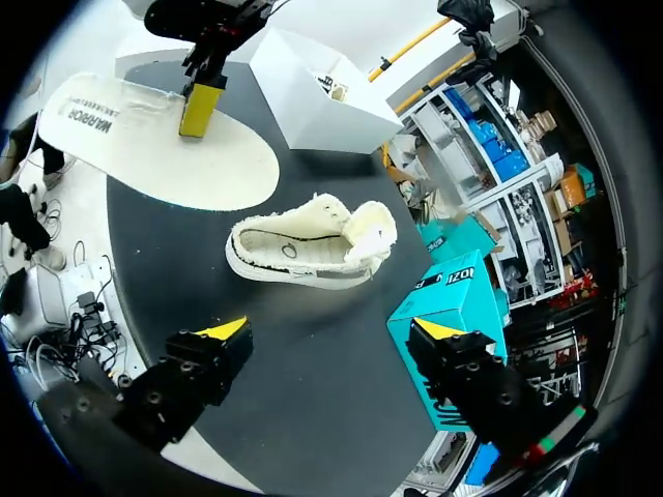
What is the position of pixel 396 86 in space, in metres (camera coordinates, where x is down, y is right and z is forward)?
(-1.566, 0.620, 1.646)

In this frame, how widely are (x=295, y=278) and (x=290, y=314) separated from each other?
0.057 metres

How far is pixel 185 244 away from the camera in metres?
0.237

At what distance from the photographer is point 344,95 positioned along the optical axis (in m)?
0.515

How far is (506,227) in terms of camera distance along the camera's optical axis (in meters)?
1.640

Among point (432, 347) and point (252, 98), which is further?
point (252, 98)

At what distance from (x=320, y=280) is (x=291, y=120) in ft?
1.048

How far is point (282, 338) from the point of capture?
274 millimetres

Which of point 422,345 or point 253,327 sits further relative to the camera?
point 253,327

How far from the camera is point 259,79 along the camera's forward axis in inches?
16.48

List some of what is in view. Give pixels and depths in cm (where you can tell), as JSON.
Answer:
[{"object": "insole", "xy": [156, 140]}, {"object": "shoe", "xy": [311, 243], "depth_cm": 34.8}]

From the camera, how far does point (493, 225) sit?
1.733m

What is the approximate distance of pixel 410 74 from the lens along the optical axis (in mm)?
1491

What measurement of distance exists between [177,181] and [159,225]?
160 millimetres

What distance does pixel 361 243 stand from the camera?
304 mm

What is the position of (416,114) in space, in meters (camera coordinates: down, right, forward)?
(-1.380, 0.878, 1.853)

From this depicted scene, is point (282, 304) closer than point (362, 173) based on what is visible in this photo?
Yes

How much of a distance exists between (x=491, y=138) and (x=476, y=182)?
50.8 centimetres
